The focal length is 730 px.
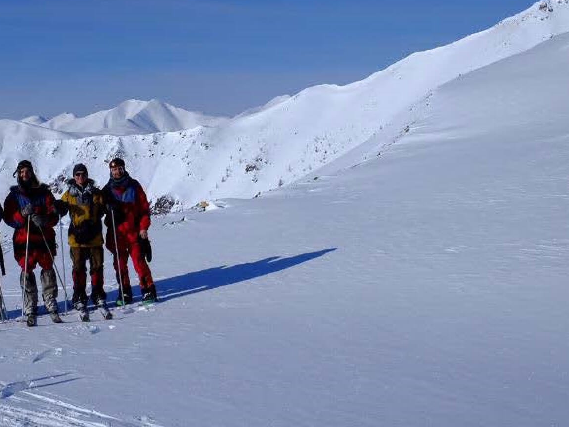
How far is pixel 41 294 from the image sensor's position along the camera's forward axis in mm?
9631

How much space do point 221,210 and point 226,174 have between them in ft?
125

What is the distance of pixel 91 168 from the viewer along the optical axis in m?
73.2

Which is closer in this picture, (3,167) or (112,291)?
(112,291)

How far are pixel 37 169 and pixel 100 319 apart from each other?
73340 mm

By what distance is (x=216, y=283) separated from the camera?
35.2ft

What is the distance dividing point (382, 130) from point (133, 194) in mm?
26645

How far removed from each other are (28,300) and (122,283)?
139 centimetres

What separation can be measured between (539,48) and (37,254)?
3279cm

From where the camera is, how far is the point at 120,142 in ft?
248

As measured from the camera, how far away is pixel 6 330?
8.45 m

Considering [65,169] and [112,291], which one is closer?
[112,291]

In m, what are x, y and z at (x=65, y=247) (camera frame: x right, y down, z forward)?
(-4.86, 0.75, 15.80)

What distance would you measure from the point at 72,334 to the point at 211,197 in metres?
41.9

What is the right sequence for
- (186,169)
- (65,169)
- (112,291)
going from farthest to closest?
(65,169) > (186,169) > (112,291)

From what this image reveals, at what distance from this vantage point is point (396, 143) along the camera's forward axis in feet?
77.2

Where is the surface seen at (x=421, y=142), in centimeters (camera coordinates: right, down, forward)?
(419, -218, 2269)

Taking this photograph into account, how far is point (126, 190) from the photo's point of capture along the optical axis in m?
9.67

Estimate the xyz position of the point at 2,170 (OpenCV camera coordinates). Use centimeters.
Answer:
(-2764, -417, 6914)

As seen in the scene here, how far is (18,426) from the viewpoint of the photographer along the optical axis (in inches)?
205

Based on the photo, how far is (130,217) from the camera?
9700 millimetres

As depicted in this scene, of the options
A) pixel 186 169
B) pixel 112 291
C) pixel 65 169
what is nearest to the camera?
pixel 112 291
